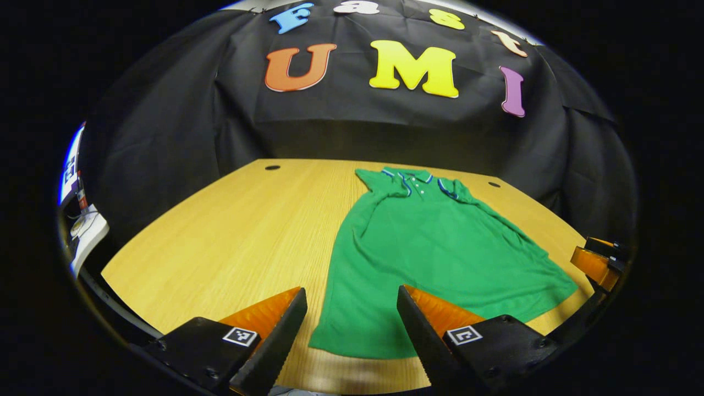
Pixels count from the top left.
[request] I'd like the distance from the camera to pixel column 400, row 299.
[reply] 0.122 m.
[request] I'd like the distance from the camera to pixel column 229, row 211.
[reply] 0.277 m.
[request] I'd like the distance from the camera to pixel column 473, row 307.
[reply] 0.123 m.
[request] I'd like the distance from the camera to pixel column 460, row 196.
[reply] 0.372 m.
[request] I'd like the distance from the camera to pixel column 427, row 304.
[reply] 0.096 m.
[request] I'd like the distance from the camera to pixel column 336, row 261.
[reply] 0.196 m.
